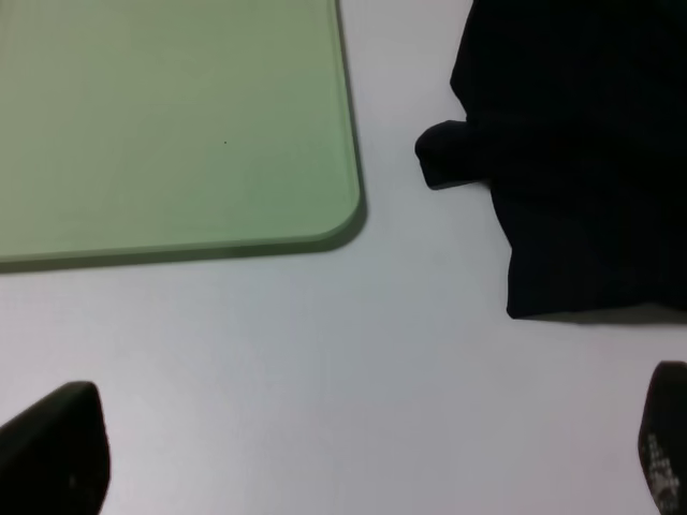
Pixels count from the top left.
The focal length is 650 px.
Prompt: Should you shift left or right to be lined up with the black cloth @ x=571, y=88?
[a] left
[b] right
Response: [b] right

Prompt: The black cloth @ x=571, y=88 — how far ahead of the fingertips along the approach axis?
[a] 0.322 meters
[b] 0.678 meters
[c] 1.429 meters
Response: [a] 0.322 meters

